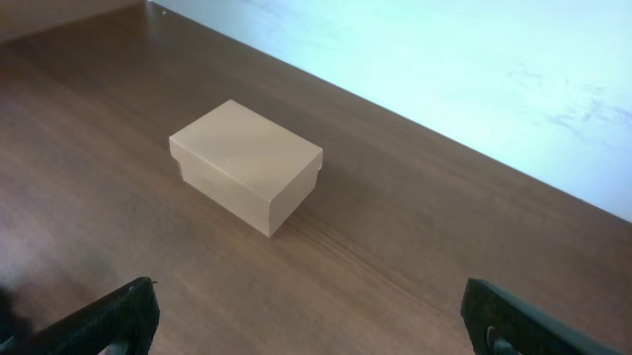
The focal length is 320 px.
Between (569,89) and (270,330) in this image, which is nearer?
(270,330)

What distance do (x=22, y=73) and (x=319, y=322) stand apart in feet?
2.686

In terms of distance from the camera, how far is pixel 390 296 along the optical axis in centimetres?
47.3

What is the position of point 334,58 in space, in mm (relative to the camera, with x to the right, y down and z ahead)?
(52, -292, 795)

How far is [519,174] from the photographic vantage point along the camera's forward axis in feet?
2.289

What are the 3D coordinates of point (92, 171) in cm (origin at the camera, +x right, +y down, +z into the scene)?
(-38.4, -0.9, 55.2)

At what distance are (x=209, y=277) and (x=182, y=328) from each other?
0.241 ft

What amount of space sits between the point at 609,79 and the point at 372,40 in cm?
43.0

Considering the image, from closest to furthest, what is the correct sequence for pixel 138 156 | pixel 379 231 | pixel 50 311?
pixel 50 311 < pixel 379 231 < pixel 138 156

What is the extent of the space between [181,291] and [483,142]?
670mm

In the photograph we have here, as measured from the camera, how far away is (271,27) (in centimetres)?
83.9

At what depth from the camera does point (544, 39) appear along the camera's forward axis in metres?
0.546

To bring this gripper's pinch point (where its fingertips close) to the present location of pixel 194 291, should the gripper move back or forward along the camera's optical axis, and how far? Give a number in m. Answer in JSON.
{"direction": "forward", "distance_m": 0.345}

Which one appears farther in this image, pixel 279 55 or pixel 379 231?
pixel 279 55

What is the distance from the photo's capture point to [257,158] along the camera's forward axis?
482mm

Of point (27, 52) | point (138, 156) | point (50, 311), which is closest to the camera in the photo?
point (50, 311)

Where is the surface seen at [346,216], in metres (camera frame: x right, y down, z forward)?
(0.057, 0.070, 0.559)

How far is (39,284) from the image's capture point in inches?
16.52

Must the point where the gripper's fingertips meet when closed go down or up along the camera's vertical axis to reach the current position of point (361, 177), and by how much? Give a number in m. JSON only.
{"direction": "up", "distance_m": 0.033}

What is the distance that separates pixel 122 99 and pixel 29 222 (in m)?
0.318

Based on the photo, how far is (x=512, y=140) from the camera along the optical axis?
67.8 cm

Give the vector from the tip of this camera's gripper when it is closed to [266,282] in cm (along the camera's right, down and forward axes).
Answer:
(-6.8, 11.9, 36.8)

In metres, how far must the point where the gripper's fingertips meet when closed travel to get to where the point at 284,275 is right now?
0.397

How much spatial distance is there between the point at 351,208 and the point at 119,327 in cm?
51.0

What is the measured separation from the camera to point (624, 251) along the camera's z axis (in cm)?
59.2

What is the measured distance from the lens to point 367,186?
61.3cm

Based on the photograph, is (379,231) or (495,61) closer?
(379,231)
